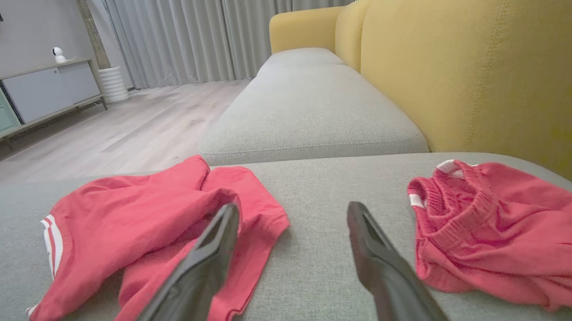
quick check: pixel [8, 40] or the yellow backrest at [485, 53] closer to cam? yellow backrest at [485, 53]
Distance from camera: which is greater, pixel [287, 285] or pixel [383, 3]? pixel [383, 3]
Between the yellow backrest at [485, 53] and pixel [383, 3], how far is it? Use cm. 76.2
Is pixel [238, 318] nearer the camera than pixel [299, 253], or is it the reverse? pixel [238, 318]
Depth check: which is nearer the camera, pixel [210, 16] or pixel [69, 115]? pixel [69, 115]
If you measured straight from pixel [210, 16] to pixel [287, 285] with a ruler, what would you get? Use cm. 380.3
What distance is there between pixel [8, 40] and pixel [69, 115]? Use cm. 79.6
